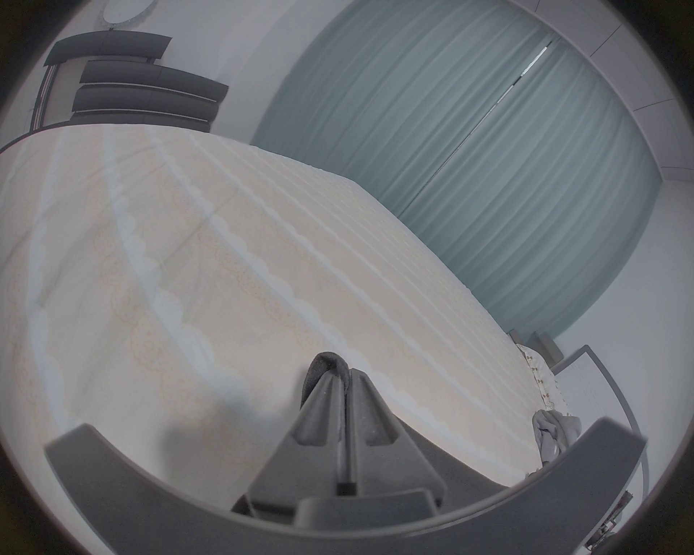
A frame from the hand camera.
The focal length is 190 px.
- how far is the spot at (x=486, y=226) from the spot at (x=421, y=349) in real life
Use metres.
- Approximately 1.297 m.
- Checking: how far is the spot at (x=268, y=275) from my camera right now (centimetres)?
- Approximately 14.5 cm.
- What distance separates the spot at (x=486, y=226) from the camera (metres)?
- Approximately 1.070 m.
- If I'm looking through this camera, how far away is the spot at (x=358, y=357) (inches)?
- Approximately 5.7 in.
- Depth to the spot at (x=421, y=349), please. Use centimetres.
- Approximately 20.7 cm.
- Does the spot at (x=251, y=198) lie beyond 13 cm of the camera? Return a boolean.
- True
